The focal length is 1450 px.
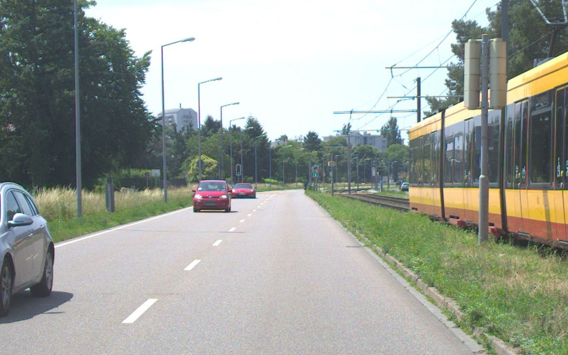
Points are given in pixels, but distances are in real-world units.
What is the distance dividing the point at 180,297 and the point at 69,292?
1577 mm

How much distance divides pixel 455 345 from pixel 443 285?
5635 millimetres

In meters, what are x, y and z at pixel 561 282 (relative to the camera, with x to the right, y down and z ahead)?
(3.31, 1.24, 17.30)

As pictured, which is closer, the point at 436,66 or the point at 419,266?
the point at 419,266

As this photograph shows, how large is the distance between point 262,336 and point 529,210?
13109 millimetres

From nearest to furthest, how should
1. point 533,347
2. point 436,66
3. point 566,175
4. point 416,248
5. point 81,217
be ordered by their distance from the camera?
point 533,347, point 566,175, point 416,248, point 81,217, point 436,66

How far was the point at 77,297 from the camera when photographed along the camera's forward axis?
18874 mm

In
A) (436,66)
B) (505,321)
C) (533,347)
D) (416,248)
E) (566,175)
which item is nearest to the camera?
(533,347)

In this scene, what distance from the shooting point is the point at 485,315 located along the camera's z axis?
14.2 metres

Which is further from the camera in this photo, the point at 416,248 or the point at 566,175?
the point at 416,248

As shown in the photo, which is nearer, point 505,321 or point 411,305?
point 505,321

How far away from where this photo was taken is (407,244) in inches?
1093

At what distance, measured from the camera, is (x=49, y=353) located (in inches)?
510

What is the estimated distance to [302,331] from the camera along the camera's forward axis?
49.0 feet

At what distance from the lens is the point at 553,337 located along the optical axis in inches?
487

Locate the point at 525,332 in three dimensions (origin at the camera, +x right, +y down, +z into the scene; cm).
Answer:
(218, 139, 1307)

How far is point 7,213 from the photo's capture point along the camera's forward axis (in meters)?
18.2

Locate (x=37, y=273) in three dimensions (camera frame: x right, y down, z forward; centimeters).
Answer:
(-291, 113, 1720)

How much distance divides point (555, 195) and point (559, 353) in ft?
42.4

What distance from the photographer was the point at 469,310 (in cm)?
1603

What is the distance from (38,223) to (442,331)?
17.5 feet

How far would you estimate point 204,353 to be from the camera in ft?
42.7

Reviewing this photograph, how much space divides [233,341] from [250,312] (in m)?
3.04
